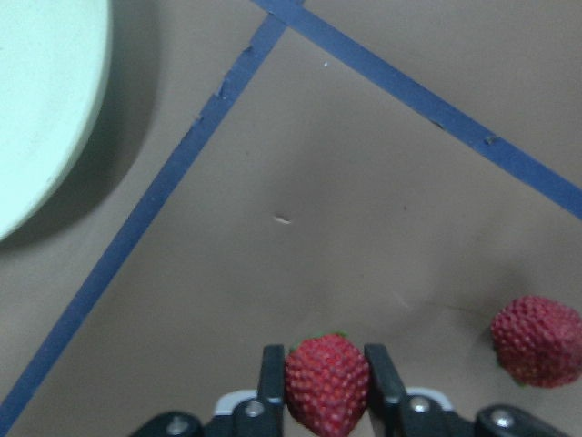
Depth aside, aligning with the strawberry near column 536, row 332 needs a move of 2.8 in right and 0.8 in up.
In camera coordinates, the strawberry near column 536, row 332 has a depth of 5.6 in.
